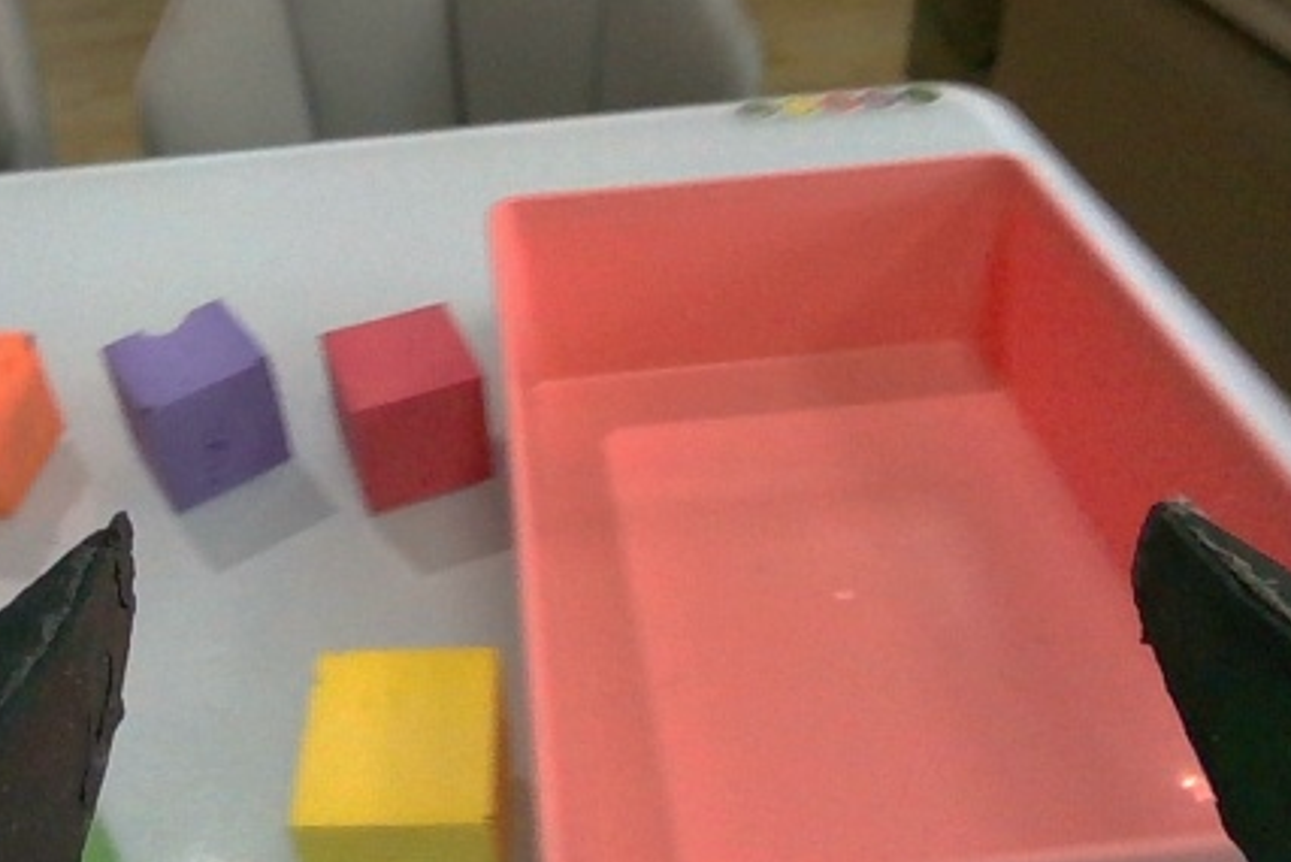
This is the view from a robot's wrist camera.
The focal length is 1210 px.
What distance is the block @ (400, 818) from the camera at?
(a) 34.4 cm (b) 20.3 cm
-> (a)
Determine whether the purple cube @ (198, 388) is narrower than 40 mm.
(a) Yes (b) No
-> (b)
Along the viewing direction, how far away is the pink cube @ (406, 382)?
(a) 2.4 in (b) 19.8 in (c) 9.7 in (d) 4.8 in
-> (b)
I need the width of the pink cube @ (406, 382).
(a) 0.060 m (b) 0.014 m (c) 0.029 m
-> (a)
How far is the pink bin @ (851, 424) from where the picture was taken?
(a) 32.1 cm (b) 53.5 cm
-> (b)
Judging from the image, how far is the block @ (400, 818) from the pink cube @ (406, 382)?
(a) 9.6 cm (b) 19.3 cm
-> (b)
